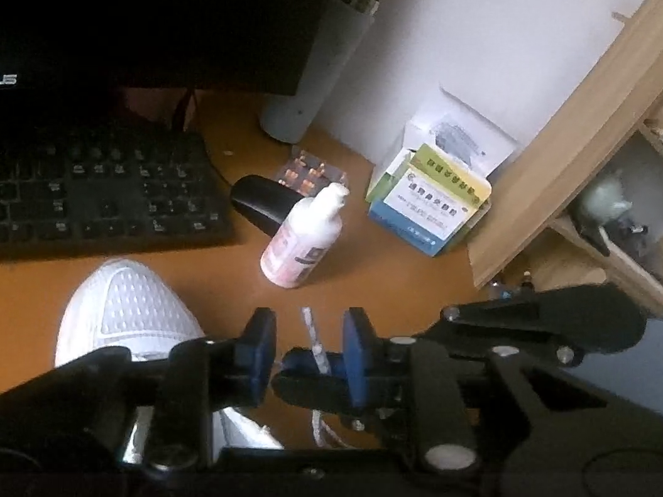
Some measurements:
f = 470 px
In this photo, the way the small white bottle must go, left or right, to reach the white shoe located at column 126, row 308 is left.
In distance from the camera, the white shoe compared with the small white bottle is closer.
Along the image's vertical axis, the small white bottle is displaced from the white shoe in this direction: up.
